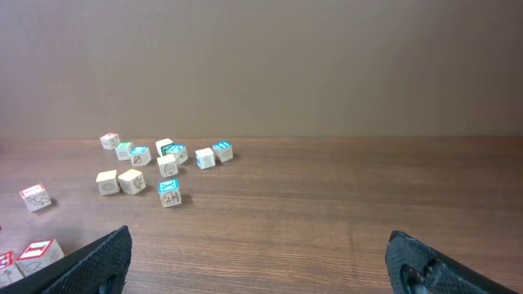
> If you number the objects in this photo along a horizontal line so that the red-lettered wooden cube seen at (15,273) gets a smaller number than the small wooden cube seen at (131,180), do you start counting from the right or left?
Left
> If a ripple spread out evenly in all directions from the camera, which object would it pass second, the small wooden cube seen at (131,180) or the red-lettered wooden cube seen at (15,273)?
The small wooden cube
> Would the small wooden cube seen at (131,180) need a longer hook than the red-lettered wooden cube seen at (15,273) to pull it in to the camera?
Yes
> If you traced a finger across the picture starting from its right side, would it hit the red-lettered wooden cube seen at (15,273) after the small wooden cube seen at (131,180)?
Yes
